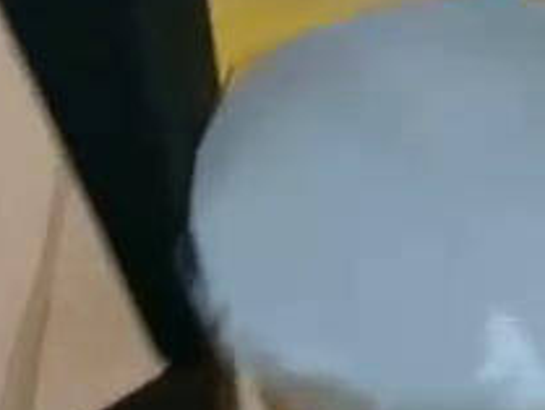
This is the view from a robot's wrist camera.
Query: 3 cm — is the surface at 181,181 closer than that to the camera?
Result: no
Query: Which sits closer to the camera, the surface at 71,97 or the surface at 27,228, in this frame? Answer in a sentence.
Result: Checking the surface at 71,97 against the surface at 27,228, the one with less depth is the surface at 71,97.
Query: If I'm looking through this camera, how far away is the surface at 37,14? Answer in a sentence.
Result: The z-distance from the camera to the surface at 37,14 is 6.6 cm.
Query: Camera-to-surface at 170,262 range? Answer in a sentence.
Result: Looking through the camera, the surface at 170,262 is about 6.9 cm away.
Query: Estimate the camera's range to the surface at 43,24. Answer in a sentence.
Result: The image puts the surface at 43,24 at a depth of 6.7 cm.
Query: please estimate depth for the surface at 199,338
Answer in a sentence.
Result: In camera coordinates, the surface at 199,338 has a depth of 7.1 cm.
